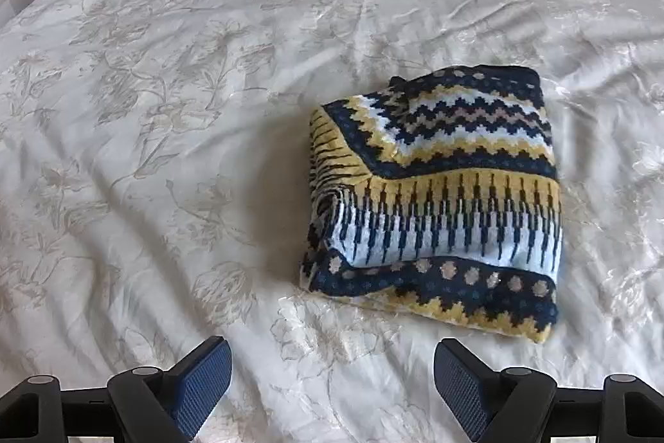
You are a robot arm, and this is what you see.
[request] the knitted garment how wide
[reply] 19.7cm
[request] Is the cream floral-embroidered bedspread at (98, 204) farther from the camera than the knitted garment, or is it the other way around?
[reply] the cream floral-embroidered bedspread
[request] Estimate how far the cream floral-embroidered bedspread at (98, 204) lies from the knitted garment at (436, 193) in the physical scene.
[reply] 32.1cm
